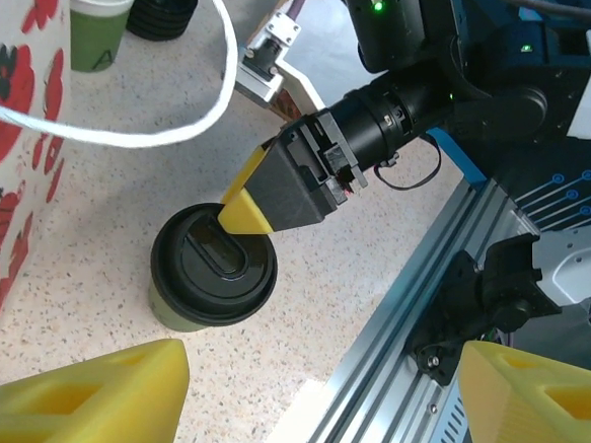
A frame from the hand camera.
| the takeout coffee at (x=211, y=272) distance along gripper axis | 14.5 cm |
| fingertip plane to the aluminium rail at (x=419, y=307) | 32.9 cm |
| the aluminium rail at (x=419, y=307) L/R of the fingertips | Right |
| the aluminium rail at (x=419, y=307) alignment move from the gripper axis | Right 12.2 cm; down 26.0 cm |
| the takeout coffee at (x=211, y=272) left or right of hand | Left |
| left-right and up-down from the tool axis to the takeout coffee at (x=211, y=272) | Left 7.3 cm; down 7.8 cm |
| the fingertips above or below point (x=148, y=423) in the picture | Above |
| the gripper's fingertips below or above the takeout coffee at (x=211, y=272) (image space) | Below |
